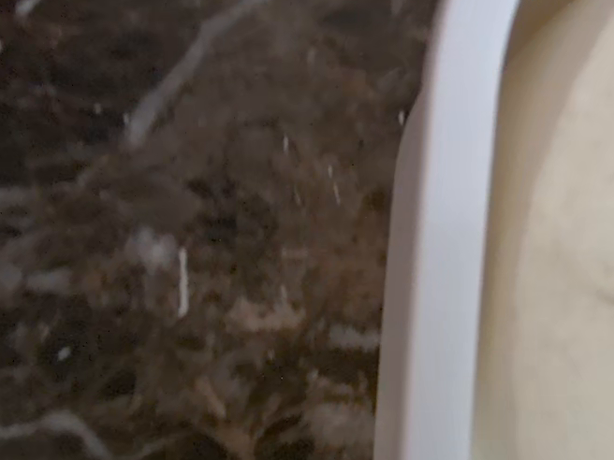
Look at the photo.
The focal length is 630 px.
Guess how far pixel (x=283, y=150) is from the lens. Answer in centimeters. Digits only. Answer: 13.9
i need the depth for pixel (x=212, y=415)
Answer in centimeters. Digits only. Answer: 13.4
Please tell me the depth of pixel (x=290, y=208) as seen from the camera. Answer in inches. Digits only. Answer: 5.5
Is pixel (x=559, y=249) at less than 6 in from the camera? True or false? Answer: true
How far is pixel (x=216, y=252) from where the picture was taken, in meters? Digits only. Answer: 0.136
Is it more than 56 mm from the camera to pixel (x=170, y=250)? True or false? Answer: true
